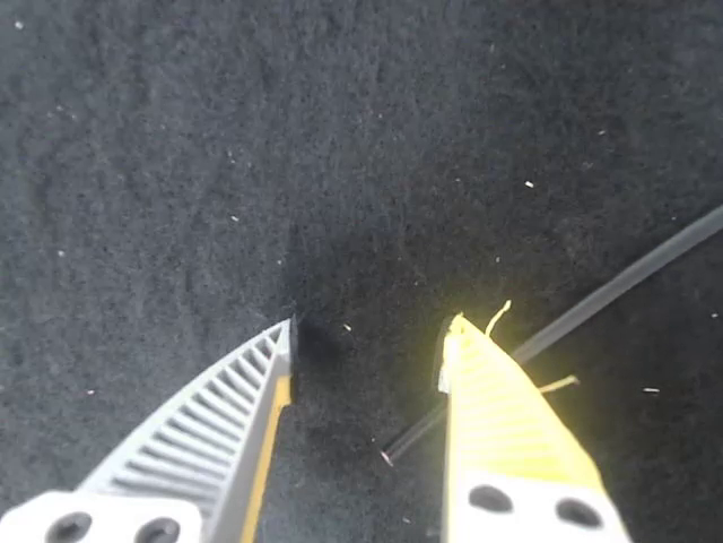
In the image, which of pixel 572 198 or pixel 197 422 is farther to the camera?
pixel 572 198

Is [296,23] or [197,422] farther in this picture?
[296,23]

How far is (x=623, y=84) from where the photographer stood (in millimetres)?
112

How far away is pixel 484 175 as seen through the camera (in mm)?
116

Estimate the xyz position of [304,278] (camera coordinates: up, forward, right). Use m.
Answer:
(-0.003, 0.121, -0.010)

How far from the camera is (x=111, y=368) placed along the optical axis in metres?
0.126

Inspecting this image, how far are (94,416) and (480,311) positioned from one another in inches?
3.88

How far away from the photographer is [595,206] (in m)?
0.116

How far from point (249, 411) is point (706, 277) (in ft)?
0.348

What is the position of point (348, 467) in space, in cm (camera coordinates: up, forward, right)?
(-5.1, 12.9, 0.0)

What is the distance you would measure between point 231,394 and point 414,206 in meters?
0.057

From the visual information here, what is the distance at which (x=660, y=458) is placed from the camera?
0.126 meters

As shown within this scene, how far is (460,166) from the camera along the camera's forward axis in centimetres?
11.6

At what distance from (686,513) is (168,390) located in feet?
0.434

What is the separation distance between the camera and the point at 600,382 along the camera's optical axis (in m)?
0.123

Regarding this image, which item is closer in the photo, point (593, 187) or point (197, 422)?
point (197, 422)

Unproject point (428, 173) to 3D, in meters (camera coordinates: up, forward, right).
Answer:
(0.020, 0.116, 0.018)

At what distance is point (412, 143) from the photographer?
11.5cm

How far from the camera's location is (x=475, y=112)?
0.114 meters

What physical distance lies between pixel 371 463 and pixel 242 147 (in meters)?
0.082

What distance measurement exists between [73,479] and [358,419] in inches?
2.96
